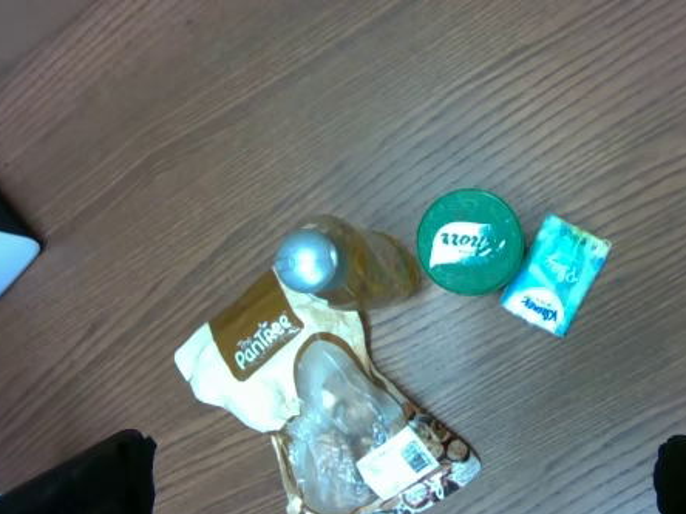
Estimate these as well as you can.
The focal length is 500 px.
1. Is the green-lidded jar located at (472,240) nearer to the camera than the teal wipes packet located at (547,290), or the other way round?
The green-lidded jar is in front.
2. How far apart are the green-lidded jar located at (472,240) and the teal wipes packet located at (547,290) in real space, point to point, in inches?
I get 3.3 in.
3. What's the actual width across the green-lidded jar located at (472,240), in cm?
Roughly 6.3 cm.
